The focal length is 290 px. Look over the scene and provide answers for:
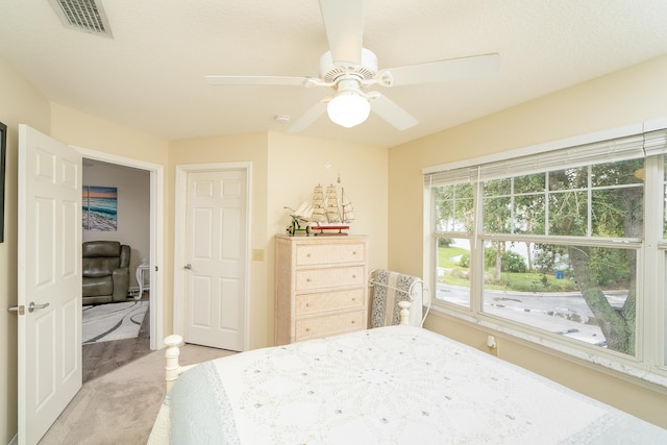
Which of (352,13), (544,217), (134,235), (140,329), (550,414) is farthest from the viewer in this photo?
(134,235)

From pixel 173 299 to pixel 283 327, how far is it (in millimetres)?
1435

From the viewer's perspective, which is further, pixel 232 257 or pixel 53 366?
pixel 232 257

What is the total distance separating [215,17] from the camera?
130 centimetres

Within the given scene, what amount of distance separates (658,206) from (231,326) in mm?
3500

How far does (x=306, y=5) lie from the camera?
3.98 feet

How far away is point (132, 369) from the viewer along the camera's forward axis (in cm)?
277

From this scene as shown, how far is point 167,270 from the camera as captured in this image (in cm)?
323

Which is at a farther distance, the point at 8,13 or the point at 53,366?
the point at 53,366

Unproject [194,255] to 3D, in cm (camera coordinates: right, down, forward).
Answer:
(-157, 38, 331)

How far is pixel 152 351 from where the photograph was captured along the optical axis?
314cm

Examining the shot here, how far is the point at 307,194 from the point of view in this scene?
312cm

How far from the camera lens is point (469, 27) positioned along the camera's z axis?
1.35 m

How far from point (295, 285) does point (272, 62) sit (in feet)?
5.52

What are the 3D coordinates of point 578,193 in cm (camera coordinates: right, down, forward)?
(167, -20, 200)

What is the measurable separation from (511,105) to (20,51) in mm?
3109

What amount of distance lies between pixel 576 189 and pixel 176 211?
11.7ft

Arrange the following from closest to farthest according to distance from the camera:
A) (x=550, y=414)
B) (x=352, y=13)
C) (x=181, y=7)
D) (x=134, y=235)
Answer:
(x=352, y=13) < (x=550, y=414) < (x=181, y=7) < (x=134, y=235)

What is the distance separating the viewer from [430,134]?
294 cm

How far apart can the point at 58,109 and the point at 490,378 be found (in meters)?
3.41

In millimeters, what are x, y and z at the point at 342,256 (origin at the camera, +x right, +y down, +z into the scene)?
(82, 319, 2725)

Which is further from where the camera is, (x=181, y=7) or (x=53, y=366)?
(x=53, y=366)

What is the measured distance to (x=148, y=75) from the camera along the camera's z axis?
182 cm
